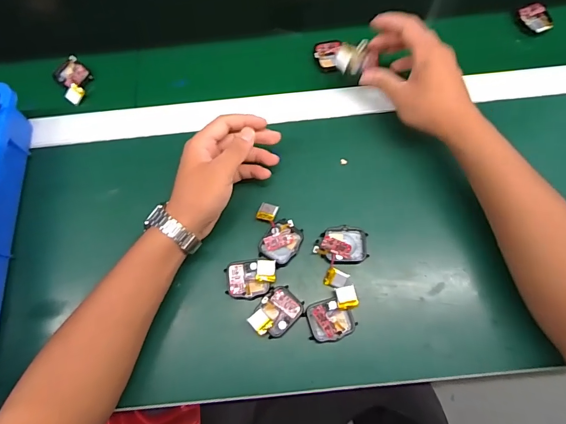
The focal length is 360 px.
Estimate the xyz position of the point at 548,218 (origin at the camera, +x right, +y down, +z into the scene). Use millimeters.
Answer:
(231, 6, 323)

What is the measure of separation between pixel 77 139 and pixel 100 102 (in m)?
0.060

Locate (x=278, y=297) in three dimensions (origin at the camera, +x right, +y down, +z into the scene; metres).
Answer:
(-0.005, 0.086, 0.363)

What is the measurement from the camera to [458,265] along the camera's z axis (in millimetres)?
383

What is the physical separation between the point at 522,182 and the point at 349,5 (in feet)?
3.429

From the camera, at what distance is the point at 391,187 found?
15.79 inches

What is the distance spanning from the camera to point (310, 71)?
479mm

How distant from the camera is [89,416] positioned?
0.302m

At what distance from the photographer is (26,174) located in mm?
416

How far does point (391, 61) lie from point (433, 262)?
0.236 meters

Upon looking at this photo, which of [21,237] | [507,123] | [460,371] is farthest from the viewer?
[507,123]

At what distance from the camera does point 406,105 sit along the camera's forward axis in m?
0.380

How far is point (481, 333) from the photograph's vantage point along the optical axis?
360mm

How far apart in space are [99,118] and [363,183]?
0.332 meters

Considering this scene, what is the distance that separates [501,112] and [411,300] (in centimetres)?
25.8

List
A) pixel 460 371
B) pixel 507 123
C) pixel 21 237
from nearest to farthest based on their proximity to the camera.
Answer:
pixel 460 371, pixel 21 237, pixel 507 123

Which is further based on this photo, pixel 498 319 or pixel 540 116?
pixel 540 116

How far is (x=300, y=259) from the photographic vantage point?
0.387 metres

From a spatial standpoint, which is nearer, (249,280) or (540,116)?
(249,280)

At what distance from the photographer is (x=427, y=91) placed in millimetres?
365

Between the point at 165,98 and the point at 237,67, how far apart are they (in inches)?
4.34

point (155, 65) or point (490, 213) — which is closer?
point (490, 213)

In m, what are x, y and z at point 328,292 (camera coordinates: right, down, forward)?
(0.047, 0.083, 0.373)
